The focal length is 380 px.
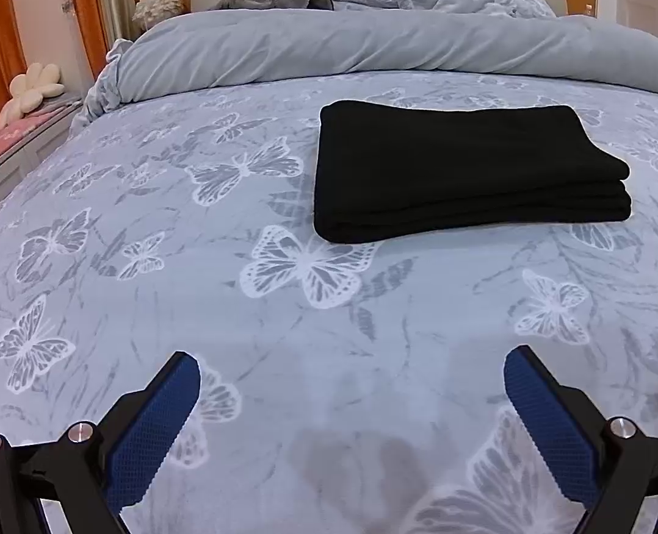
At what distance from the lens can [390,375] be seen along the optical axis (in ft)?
0.719

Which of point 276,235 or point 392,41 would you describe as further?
point 392,41

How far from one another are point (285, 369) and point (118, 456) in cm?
17.0

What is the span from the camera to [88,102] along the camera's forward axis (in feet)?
2.826

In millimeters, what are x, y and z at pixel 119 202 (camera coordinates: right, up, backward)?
(-278, 80, -438)

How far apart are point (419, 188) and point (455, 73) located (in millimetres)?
603

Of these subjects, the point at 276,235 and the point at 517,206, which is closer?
the point at 517,206

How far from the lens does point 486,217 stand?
304 millimetres

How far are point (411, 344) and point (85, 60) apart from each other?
2.094 m

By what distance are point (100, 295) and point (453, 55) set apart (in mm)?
817

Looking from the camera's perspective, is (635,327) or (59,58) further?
(59,58)

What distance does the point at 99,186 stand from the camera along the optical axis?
0.493 meters

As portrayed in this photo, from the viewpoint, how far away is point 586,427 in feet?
0.213

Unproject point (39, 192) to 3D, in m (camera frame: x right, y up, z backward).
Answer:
(-0.530, 0.123, -0.529)

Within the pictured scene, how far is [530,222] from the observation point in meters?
0.307

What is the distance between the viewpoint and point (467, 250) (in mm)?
293

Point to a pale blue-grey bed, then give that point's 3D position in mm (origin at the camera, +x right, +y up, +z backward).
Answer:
(107,272), at (-222, -8, -330)

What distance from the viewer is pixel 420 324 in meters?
0.245
